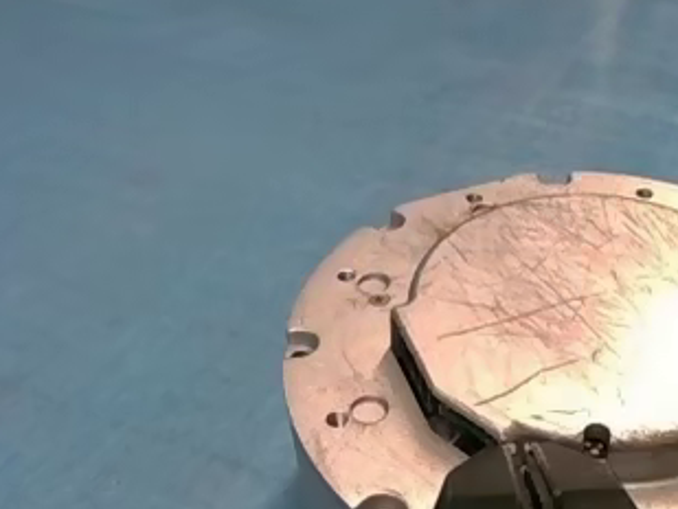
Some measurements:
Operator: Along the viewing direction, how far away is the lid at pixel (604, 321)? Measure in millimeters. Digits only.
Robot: 122
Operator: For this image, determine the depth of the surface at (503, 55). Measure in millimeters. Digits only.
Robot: 341
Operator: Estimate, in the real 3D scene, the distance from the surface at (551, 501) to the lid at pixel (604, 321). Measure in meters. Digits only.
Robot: 0.05
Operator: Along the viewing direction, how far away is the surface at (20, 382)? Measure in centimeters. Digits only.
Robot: 18
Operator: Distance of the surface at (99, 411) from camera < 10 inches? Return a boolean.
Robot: true
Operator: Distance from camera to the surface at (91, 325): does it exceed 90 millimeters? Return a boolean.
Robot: true
